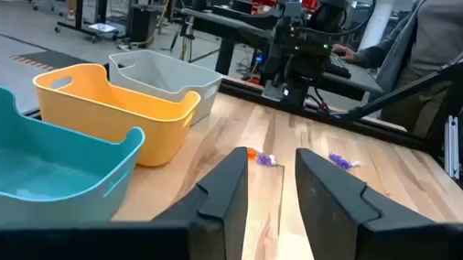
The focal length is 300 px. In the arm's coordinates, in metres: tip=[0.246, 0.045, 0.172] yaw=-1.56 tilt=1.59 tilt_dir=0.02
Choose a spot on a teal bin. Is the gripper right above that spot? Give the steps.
Teal bin: at (38, 173)
Where the gripper would land: below the picture
Error right in the picture ≈ -0.208 m
Error up in the picture ≈ 0.190 m
Picture right, in the arm's axes = (cos(yaw), sin(yaw)) = (cos(-1.56), sin(-1.56)) = (0.011, -1.000)
Picture up, in the arm's axes = (-sin(yaw), cos(yaw)) = (1.000, 0.011)
Move = error right × picture right + error up × picture up = -0.208 × (0.011, -1.000) + 0.190 × (1.000, 0.011) = (0.188, 0.210) m
New position = tip + move = (0.246, 0.045) + (0.188, 0.210) = (0.434, 0.255) m
Length of the move = √(0.188² + 0.210²) = 0.282 m
Lined up (within 0.02 m)? 0.282 ≥ 0.02, so no
